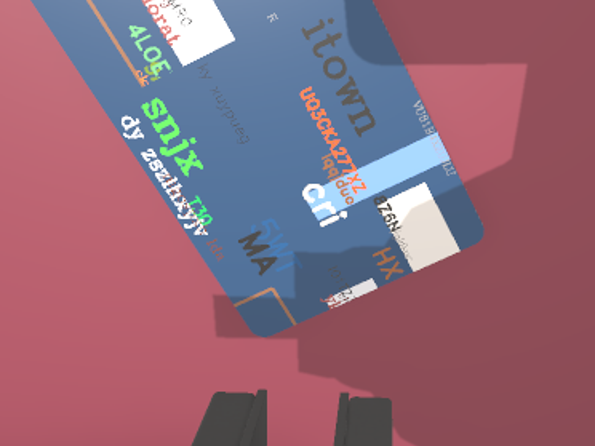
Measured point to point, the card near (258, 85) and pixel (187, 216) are 0.031 m apart.
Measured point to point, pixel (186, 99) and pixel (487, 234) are 0.065 m apart.
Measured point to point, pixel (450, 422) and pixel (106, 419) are 0.077 m apart.
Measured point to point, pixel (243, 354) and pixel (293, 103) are 0.058 m apart.
